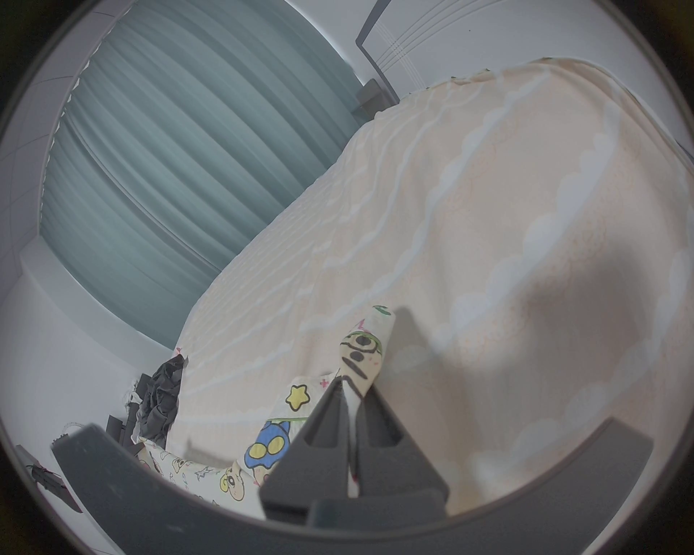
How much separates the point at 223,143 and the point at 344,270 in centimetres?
131.8

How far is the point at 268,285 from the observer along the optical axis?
39.8 cm

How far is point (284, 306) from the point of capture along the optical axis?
292mm

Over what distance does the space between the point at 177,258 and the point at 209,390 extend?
1.487 meters

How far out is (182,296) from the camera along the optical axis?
1.389 m

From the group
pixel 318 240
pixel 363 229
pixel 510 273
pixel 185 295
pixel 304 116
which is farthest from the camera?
pixel 185 295

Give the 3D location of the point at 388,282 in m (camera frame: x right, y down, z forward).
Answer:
(0.039, 0.004, 0.171)

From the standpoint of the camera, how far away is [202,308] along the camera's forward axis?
2.880ft

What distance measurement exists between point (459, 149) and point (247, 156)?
1.322 meters

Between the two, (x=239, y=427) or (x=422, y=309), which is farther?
(x=239, y=427)

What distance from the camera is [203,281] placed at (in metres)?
1.386

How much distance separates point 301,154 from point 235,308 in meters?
1.067

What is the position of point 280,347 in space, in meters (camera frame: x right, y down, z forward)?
(-0.088, 0.093, 0.233)

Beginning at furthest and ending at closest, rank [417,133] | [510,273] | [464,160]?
[417,133]
[464,160]
[510,273]

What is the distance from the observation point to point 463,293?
0.319 ft

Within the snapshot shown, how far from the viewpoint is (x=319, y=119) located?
961mm

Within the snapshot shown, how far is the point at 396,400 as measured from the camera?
0.360ft

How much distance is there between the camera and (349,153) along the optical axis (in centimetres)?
43.5

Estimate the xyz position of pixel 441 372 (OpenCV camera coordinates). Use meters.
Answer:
(0.057, 0.057, 0.098)

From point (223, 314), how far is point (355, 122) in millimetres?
1319

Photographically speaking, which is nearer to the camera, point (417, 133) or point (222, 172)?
point (417, 133)

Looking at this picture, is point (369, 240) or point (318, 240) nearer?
point (369, 240)

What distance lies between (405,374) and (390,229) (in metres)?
0.143
